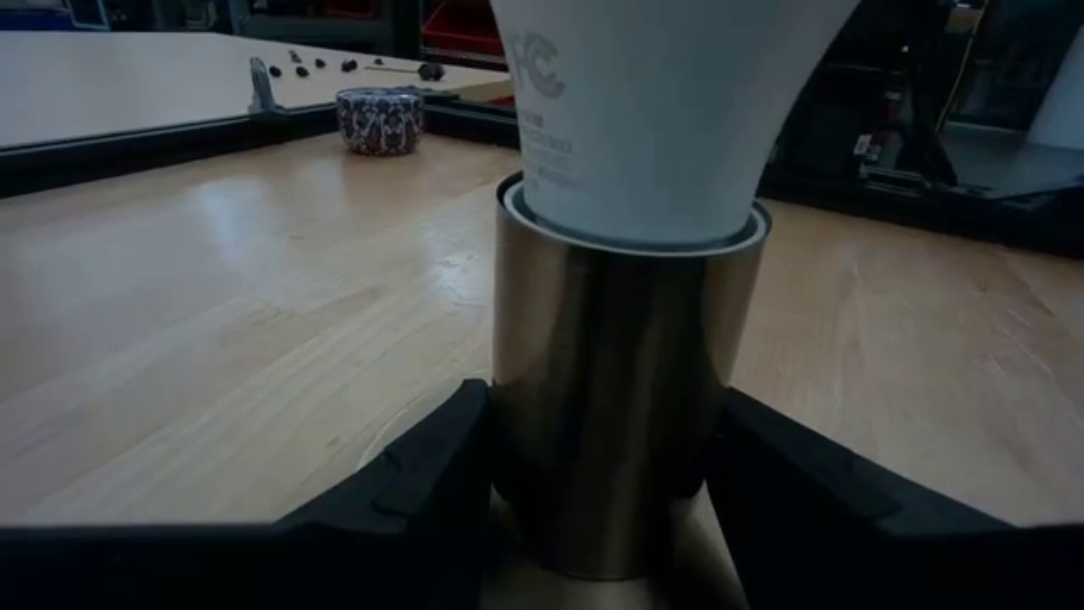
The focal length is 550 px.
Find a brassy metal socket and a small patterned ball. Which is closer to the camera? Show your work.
Brassy metal socket: pixel (620, 388), depth ~ 7.8 cm
Small patterned ball: pixel (378, 119), depth ~ 37.0 cm
Comparison: 7.8 < 37.0
Closer: brassy metal socket
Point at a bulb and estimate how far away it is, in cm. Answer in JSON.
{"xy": [659, 102], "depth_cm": 6.0}
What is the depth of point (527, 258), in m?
0.075
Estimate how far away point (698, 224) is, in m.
0.069
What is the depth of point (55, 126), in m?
0.371
